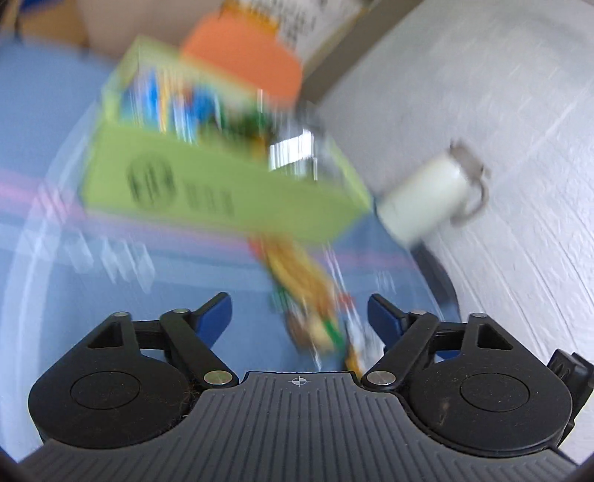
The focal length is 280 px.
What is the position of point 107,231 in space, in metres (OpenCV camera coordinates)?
(-0.153, -0.001, 0.175)

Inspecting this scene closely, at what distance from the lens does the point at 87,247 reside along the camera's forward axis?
6.12 inches

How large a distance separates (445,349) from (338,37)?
1.18 meters

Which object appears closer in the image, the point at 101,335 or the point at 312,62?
the point at 101,335

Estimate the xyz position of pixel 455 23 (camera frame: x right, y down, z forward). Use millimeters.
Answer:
(546, -755, 658)

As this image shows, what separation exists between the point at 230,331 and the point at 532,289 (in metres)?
0.60

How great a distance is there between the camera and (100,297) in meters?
0.14

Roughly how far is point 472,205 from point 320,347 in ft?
1.82

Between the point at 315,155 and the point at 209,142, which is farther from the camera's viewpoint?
the point at 315,155

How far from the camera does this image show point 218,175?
20.1cm

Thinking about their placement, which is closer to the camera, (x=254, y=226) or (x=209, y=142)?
(x=209, y=142)

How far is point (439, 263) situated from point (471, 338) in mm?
612

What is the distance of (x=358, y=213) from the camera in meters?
0.32

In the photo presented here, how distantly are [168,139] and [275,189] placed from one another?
0.340 ft

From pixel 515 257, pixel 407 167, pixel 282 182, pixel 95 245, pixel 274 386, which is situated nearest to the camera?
pixel 274 386

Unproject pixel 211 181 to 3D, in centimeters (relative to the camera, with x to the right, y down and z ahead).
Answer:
(-7.1, -4.0, 20.3)

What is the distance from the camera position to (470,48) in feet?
2.02

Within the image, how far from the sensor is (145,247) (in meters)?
0.19

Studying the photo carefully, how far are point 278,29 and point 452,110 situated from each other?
2.262 ft

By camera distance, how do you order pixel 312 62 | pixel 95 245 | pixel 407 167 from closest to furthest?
pixel 95 245 → pixel 407 167 → pixel 312 62

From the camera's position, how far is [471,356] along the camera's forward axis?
6.0cm

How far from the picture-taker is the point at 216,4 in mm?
539

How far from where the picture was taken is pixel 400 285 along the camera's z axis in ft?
1.50
